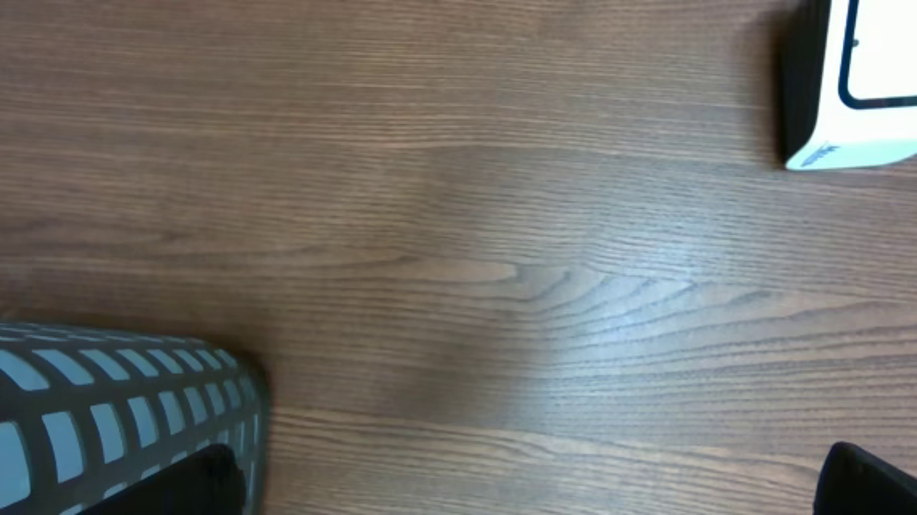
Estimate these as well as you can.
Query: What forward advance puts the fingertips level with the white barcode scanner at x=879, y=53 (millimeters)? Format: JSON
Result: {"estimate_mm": 271}
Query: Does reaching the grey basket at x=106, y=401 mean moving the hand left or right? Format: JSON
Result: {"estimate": "left"}
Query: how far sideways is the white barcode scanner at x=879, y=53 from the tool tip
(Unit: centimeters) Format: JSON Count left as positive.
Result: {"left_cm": -22.9}
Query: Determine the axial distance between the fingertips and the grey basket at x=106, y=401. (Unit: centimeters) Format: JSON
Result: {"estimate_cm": 9.4}
